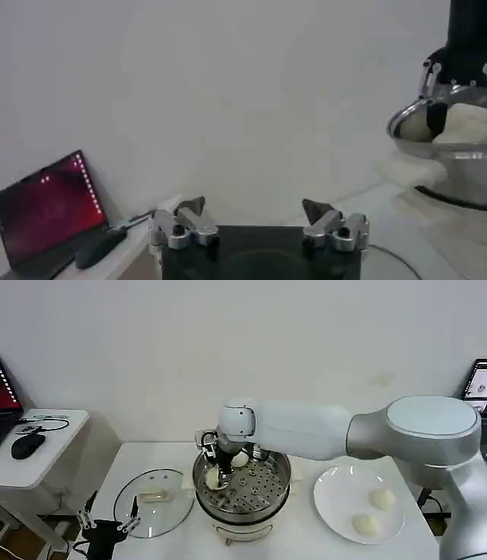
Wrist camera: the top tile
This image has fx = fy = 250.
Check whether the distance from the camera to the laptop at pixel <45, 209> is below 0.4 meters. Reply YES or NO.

NO.

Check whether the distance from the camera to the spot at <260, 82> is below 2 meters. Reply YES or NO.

YES.

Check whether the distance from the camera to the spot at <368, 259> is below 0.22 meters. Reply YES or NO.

NO.

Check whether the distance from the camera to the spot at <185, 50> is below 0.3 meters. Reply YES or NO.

NO.

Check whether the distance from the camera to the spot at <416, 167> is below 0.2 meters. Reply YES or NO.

NO.

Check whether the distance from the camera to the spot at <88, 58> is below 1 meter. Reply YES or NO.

YES.

